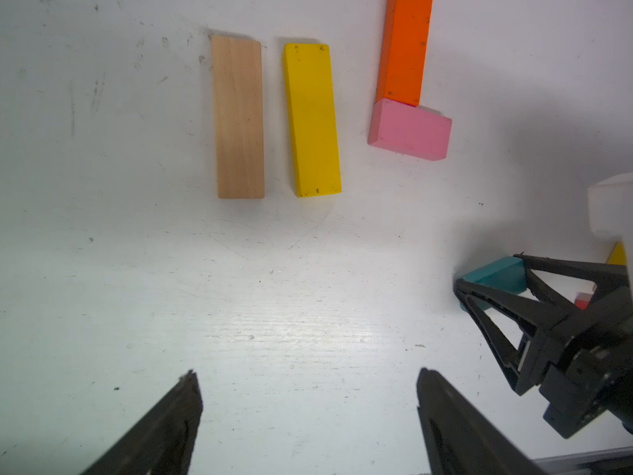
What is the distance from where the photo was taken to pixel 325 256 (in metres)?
0.196

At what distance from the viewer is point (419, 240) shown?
0.215m

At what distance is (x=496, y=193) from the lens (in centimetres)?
23.0

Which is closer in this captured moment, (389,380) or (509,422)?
(389,380)

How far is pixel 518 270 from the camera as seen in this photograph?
22.8 centimetres

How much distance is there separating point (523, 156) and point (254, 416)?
0.299 meters

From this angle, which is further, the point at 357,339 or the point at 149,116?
the point at 357,339

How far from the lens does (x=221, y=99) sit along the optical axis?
0.160m

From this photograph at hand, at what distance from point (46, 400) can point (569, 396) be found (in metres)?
0.312

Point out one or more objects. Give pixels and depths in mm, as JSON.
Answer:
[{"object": "yellow block", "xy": [311, 118], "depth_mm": 172}, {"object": "tan block", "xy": [240, 117], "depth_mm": 164}]

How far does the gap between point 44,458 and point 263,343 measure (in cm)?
14.5

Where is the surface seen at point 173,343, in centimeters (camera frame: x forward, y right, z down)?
(17.7, -9.5, 6.6)

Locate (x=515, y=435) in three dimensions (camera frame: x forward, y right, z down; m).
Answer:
(0.273, 0.203, 0.189)

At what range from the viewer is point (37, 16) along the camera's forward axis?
139mm

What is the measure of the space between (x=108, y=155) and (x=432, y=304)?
25.2 centimetres

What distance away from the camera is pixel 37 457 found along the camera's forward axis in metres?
0.164

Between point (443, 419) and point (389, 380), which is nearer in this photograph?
point (443, 419)

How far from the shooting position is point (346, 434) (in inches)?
8.67
